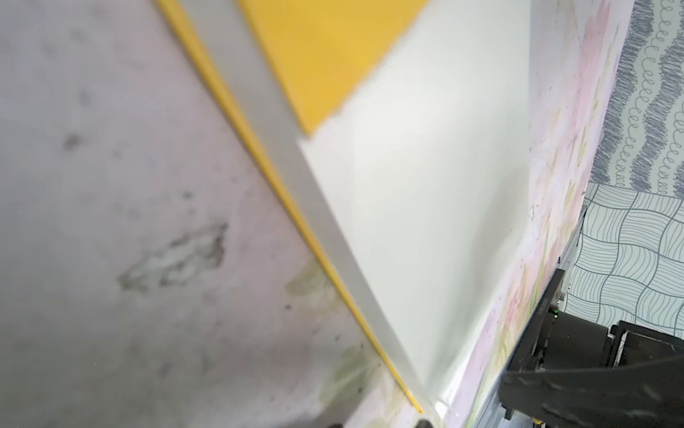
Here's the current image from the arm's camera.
Of the surface at x=571, y=203 and the surface at x=643, y=164, the one in front from the camera's view is the surface at x=571, y=203.
The Euclidean distance from the surface at x=643, y=164 to the surface at x=263, y=357 measures 669 mm.
Seen from the camera, the surface at x=555, y=141 lies at a depth of 235 mm.
Looking at the surface at x=623, y=1 and the surface at x=575, y=10, what sits nearer the lens is the surface at x=575, y=10.
Relative to the camera, the surface at x=219, y=417 sits at a depth of 61 mm.
From the viewpoint of this photo, the surface at x=263, y=357 is 66 mm away.
